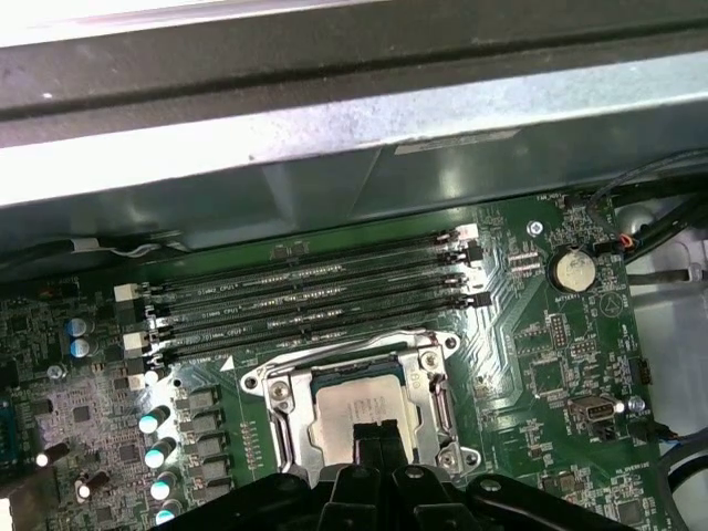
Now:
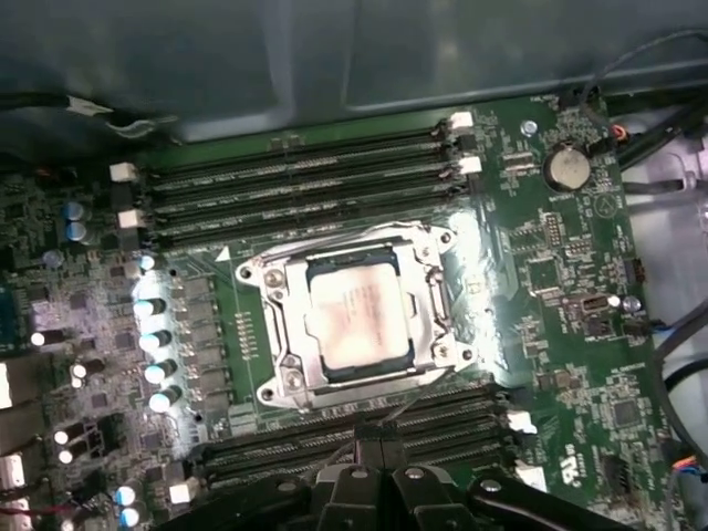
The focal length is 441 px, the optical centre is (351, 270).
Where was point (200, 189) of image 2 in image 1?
[204, 300]
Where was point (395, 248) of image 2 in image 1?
[400, 357]
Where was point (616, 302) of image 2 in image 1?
[622, 408]
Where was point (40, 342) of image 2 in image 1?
[44, 463]
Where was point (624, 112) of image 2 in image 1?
[630, 201]
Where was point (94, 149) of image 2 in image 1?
[97, 262]
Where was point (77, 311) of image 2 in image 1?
[81, 424]
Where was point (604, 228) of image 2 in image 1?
[609, 327]
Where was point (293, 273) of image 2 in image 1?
[298, 385]
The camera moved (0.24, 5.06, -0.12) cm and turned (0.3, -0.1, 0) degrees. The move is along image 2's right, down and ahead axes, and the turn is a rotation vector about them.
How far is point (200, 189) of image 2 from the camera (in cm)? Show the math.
In image 1: (204, 300)
Lens distortion: small
Corrected for the turn = (204, 300) rotated by (-0.3, 0.1, 0) degrees = (205, 302)
Parallax in y = 302 − 189 = 113 px
Pixels from centre = 302 − 270 = 32 px
Depth = (focal length × move down − pixels from centre × move ahead) / parallax = (441 × 5.06 − 32 × (-0.12)) / 113 = (2231.46 − (-3.84)) / 113 = 2235.3 / 113 = 19.8 cm
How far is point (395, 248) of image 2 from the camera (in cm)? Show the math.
In image 1: (400, 357)
Lens distortion: small
Corrected for the turn = (400, 357) rotated by (-0.3, 0.1, 0) degrees = (401, 359)
Parallax in y = 359 − 248 = 111 px
Pixels from centre = 359 − 270 = 89 px
Depth = (focal length × move down − pixels from centre × move ahead) / parallax = (441 × 5.06 − 89 × (-0.12)) / 111 = (2231.46 − (-10.68)) / 111 = 2242.14 / 111 = 20.2 cm
